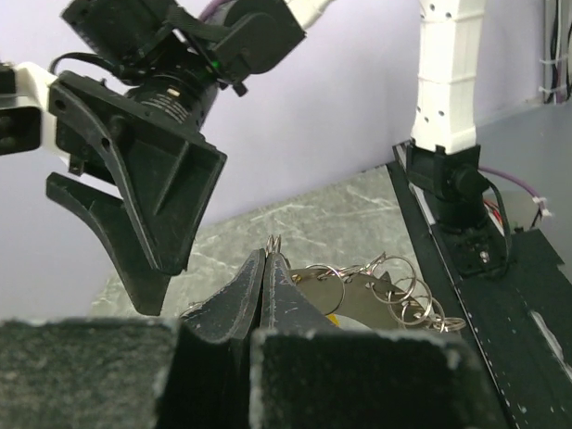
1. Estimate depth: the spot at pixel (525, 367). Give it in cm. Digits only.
36.6
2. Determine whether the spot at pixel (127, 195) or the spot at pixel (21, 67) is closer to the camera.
spot at pixel (127, 195)
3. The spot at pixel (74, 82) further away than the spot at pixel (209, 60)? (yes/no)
No
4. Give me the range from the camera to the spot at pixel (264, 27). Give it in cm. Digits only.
28.1
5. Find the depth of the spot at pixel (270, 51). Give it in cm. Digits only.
29.2
